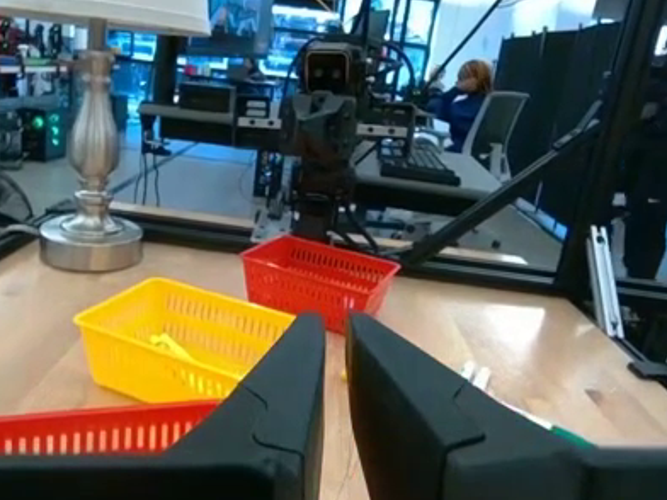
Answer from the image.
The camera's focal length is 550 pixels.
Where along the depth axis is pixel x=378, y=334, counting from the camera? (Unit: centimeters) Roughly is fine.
That's 9 cm.
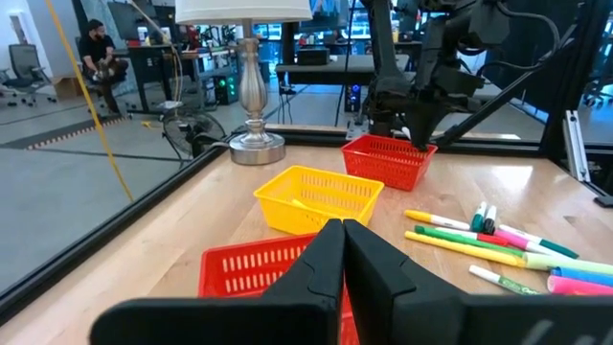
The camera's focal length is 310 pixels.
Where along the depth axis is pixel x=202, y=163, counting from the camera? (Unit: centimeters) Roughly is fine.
That's 68 cm.
